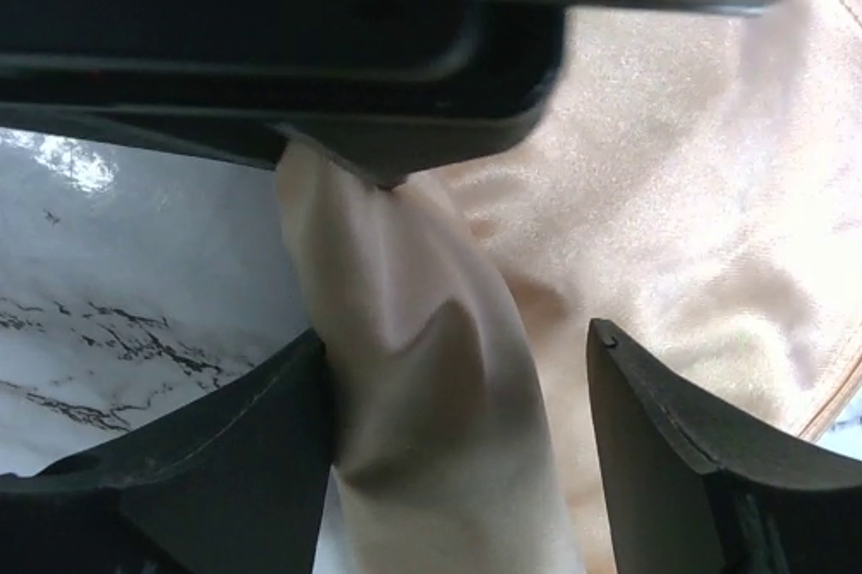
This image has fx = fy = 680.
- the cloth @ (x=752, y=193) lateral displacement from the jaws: 7.6 cm right
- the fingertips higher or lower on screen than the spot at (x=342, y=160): lower
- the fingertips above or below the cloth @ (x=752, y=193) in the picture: below
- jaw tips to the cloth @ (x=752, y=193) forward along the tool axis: 4.5 cm
